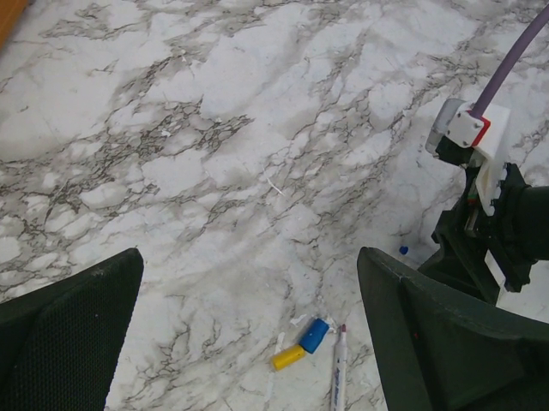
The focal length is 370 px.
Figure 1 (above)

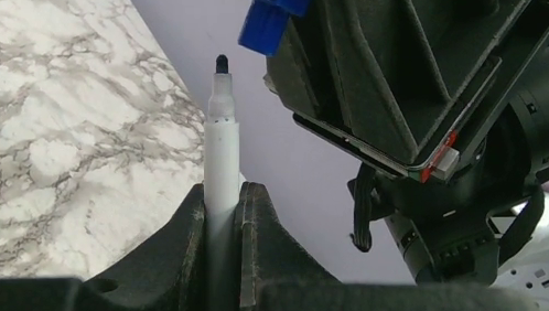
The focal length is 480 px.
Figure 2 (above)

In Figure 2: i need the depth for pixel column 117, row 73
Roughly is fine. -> 67 cm
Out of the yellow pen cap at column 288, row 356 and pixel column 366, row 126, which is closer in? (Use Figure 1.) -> the yellow pen cap at column 288, row 356
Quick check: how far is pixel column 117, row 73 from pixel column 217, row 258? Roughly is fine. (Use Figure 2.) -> 62 cm
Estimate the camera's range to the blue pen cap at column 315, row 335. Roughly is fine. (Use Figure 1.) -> 34 cm
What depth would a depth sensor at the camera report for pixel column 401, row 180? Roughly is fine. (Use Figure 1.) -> 42 cm
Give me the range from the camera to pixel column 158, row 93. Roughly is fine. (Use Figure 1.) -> 37 cm
